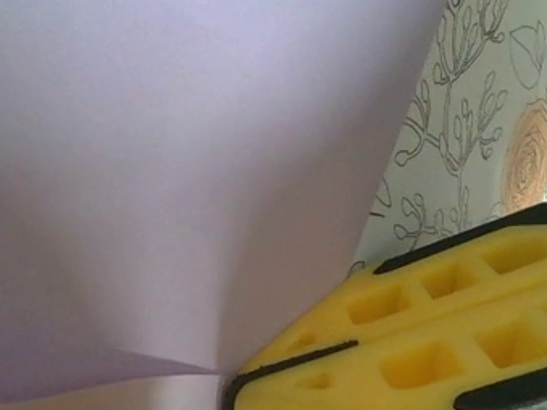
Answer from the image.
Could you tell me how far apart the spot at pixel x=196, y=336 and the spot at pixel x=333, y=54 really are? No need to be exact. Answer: About 5 centimetres
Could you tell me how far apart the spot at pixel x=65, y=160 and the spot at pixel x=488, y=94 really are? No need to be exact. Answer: About 12 centimetres
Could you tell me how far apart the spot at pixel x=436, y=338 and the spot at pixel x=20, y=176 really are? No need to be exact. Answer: About 6 centimetres
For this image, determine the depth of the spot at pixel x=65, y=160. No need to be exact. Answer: About 7 centimetres
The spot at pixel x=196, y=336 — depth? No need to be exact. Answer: About 9 centimetres
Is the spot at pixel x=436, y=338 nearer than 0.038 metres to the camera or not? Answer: No
